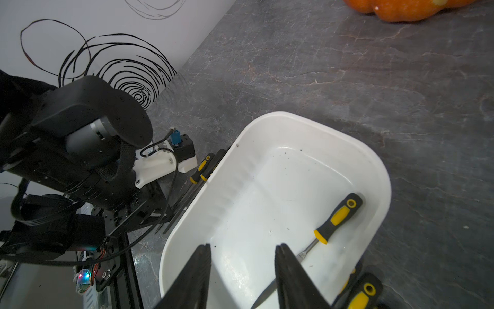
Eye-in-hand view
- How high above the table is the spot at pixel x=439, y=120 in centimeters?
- The spot at pixel x=439, y=120 is 0.0 cm above the table.
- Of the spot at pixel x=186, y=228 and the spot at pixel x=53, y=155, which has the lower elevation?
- The one that's lower is the spot at pixel x=186, y=228.
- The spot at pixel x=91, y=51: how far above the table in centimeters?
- Measured up from the table, the spot at pixel x=91, y=51 is at 16.2 cm.
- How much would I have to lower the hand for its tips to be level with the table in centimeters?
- The tool tip's height over the table is 13.9 cm.
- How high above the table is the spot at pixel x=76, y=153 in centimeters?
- The spot at pixel x=76, y=153 is 18.1 cm above the table.
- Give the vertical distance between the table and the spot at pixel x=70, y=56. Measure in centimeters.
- Relative to the table, the height of the spot at pixel x=70, y=56 is 18.4 cm.
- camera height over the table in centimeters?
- The lens's height over the table is 23.5 cm.
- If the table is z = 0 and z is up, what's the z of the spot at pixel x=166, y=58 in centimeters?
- Relative to the table, the height of the spot at pixel x=166, y=58 is 2.2 cm.
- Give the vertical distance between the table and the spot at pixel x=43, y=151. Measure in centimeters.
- The spot at pixel x=43, y=151 is 19.6 cm above the table.
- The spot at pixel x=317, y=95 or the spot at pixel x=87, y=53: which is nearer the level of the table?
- Of the spot at pixel x=317, y=95 and the spot at pixel x=87, y=53, the spot at pixel x=317, y=95 is lower.
